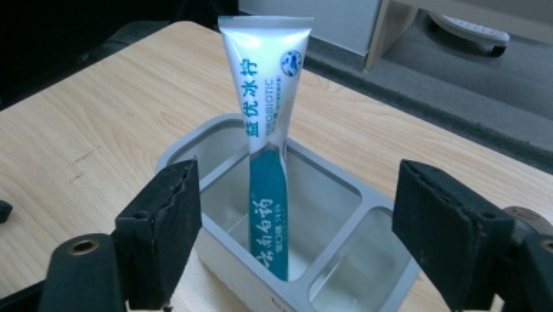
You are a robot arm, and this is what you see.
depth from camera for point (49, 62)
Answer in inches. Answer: 48.4 inches
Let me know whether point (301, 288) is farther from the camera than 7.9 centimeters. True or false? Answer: true
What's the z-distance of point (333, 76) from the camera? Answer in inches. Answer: 56.8 inches
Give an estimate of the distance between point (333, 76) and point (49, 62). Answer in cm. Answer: 119.1 centimeters
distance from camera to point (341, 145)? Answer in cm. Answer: 35.0 centimeters
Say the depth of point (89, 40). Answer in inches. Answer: 52.1 inches
